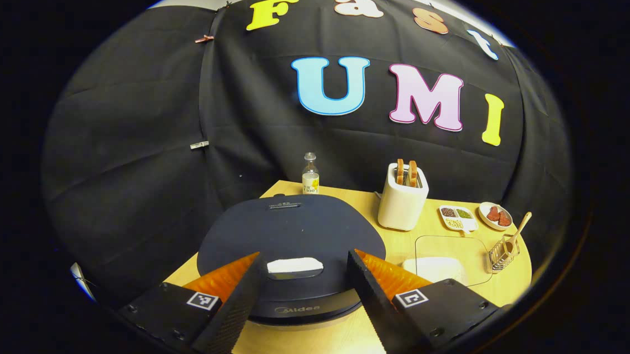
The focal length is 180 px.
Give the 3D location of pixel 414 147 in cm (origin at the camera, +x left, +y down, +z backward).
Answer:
(-42.3, -14.2, -66.1)

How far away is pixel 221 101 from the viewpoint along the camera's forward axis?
2.428ft

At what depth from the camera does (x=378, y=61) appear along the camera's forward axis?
558 mm

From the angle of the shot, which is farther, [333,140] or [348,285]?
[333,140]

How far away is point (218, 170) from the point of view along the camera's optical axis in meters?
0.815

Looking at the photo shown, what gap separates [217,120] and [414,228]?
1.000 metres

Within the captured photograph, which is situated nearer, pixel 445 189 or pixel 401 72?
pixel 401 72

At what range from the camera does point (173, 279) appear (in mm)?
249

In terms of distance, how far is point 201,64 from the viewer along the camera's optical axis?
61.6 centimetres

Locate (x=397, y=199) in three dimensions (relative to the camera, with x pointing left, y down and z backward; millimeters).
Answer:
(-232, 71, -454)

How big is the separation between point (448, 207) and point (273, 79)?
38.43 inches

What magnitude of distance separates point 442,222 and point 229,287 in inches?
25.98

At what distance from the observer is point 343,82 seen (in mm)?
632

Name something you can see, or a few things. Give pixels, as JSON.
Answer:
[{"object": "wire chopstick holder", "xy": [500, 253]}, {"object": "dark round-lidded rice cooker", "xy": [294, 220]}, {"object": "light wooden desk", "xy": [338, 348]}]

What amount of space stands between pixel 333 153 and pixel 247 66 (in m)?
0.645

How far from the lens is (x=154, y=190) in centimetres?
51.8

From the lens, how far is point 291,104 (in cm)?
71.6

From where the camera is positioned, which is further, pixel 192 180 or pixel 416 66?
pixel 192 180
